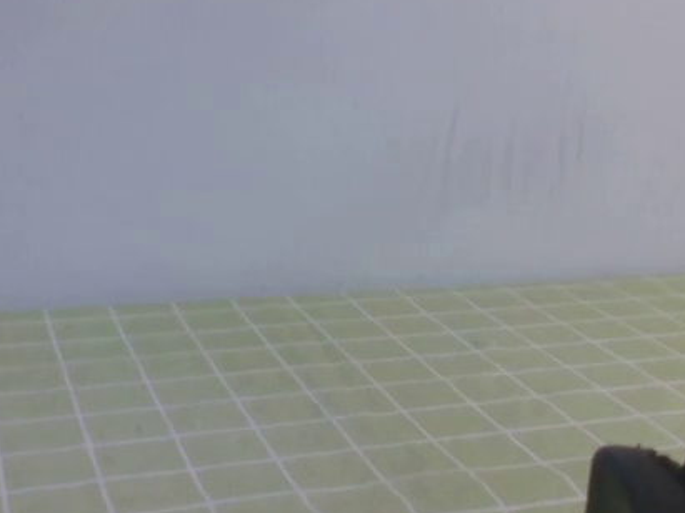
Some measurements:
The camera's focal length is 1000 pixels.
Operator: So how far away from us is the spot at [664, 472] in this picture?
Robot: approximately 0.104 m
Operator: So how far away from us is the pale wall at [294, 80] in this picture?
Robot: approximately 0.742 m
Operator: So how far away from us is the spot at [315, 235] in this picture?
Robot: approximately 0.793 m
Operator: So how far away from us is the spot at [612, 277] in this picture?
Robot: approximately 0.904 m
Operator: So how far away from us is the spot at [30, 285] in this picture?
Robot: approximately 0.727 m
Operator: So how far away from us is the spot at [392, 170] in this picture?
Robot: approximately 0.796 m
